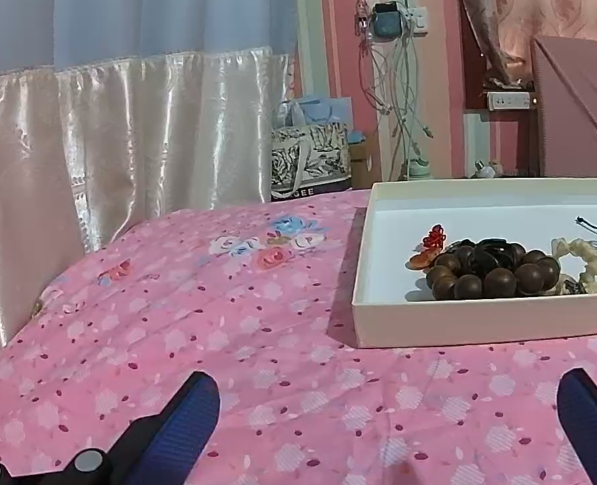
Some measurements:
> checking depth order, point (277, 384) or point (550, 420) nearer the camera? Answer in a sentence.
Between point (277, 384) and point (550, 420), the one that comes first in depth is point (550, 420).
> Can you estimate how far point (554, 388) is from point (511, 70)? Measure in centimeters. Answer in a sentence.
Measured in 3D, the distance from point (511, 70) to point (554, 388) is 128.5 centimetres.
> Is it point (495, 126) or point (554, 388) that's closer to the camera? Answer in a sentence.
When point (495, 126) and point (554, 388) are compared by distance to the camera, the closer is point (554, 388).
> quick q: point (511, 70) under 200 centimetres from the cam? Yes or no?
Yes
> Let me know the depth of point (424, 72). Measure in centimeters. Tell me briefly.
The image puts point (424, 72) at a depth of 121.2 centimetres.
